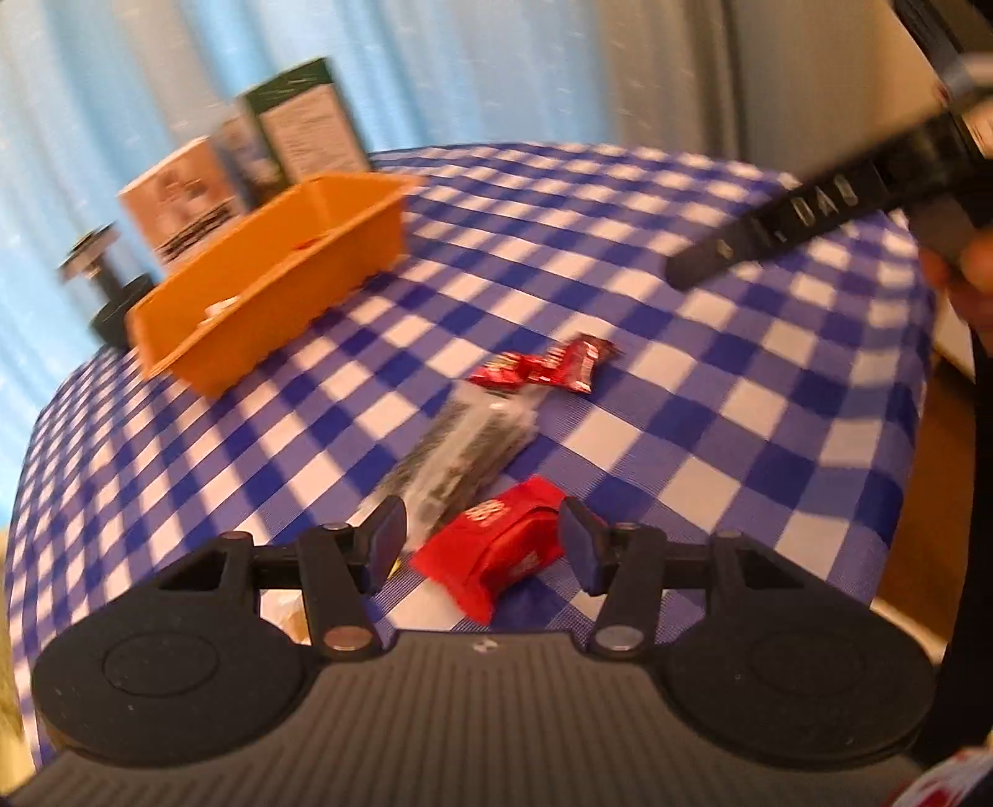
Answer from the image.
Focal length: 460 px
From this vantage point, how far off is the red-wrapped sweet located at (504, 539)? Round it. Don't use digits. sixteen centimetres
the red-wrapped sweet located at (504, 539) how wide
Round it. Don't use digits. three centimetres
